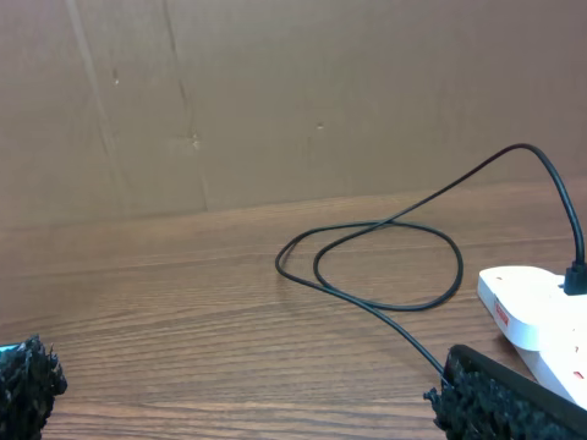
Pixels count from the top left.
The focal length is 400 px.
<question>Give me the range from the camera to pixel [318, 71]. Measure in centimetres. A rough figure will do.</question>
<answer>56</answer>
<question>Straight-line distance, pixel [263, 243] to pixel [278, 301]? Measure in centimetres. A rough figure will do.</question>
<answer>13</answer>
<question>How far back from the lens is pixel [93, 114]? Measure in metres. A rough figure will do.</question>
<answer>0.58</answer>
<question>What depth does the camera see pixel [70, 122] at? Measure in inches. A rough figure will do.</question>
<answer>23</answer>
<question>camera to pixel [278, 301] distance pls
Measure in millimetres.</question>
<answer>418</answer>
